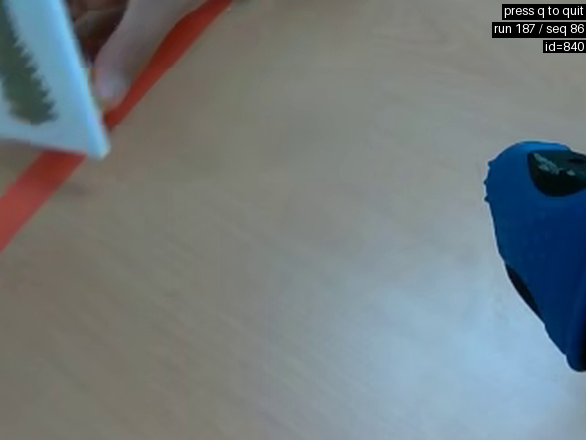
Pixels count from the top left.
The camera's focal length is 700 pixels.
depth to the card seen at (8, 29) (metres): 0.28
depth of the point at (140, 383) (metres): 0.30
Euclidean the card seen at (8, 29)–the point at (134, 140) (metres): 0.09
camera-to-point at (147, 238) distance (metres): 0.33
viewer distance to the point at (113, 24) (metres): 0.37
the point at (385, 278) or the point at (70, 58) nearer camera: point at (70, 58)
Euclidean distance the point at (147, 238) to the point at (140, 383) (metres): 0.07
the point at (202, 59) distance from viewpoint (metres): 0.38
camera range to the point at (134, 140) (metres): 0.35
